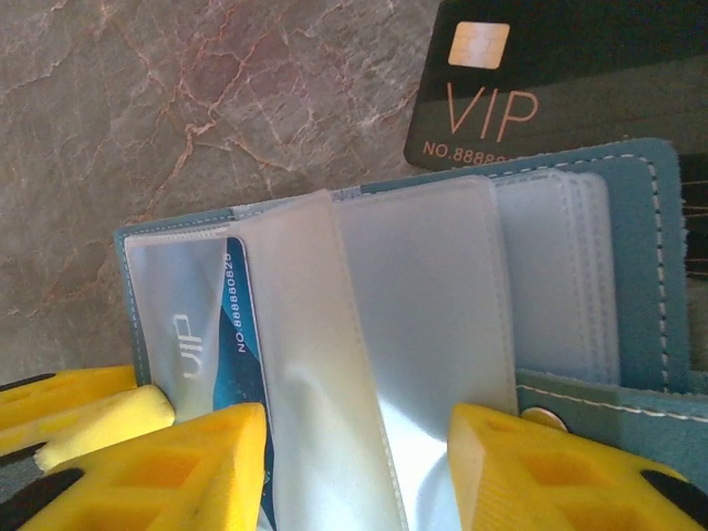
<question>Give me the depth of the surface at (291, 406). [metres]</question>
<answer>0.110</answer>
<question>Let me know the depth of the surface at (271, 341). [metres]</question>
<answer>0.110</answer>
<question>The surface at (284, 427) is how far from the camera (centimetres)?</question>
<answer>11.3</answer>
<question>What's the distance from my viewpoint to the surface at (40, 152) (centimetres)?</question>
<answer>19.4</answer>
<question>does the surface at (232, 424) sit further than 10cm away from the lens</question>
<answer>No.</answer>
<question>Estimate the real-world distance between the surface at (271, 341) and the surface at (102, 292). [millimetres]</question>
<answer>106</answer>
